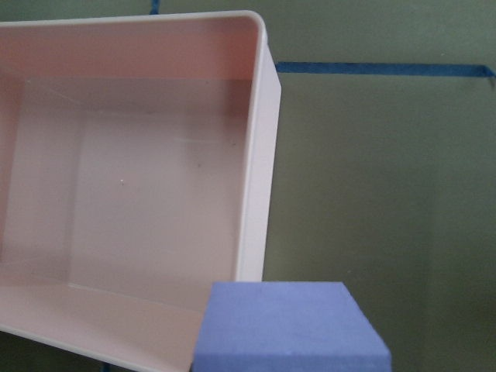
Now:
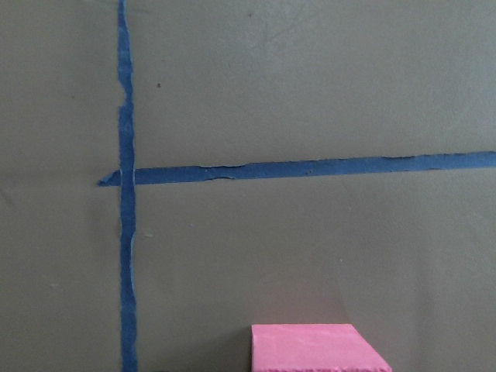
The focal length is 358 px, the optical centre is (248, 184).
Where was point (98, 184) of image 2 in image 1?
out of view
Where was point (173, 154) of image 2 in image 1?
out of view
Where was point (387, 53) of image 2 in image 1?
out of view
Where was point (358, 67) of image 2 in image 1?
out of view
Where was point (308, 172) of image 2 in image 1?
out of view
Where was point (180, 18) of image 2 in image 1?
out of view
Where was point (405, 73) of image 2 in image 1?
out of view
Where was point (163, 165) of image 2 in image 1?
out of view
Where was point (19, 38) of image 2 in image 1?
out of view
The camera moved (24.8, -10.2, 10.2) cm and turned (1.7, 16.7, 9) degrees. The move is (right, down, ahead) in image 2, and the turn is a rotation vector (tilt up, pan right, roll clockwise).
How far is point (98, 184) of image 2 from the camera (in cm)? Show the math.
In image 1: out of view, so can't triangulate
Depth: about 22.4 cm
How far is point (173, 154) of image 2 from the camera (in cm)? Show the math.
In image 1: out of view, so can't triangulate
Depth: about 22.5 cm
